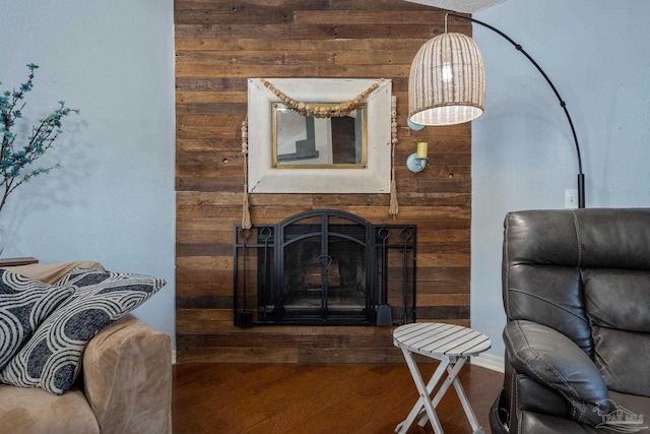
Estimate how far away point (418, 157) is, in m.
2.195
